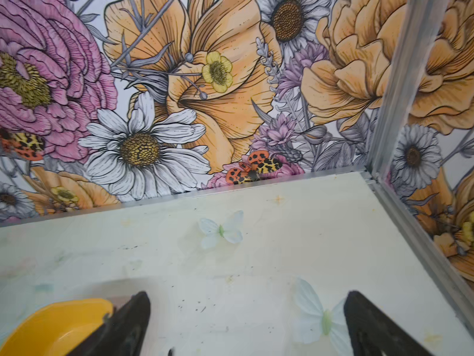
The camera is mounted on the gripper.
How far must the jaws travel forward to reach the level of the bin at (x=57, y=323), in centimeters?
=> 12.3 cm
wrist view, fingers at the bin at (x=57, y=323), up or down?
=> down
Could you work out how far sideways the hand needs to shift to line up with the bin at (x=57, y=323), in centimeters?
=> 30.4 cm left
